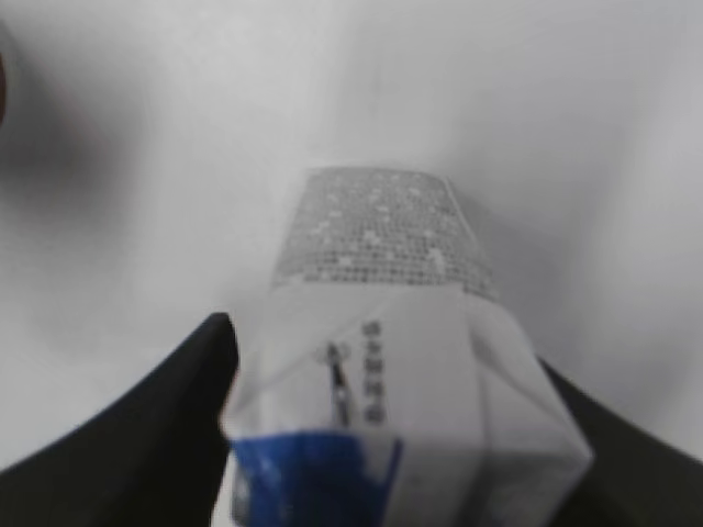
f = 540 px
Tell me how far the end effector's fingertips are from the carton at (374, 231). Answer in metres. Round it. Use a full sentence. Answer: The carton at (374, 231) lies roughly 0.05 m from the fingertips.
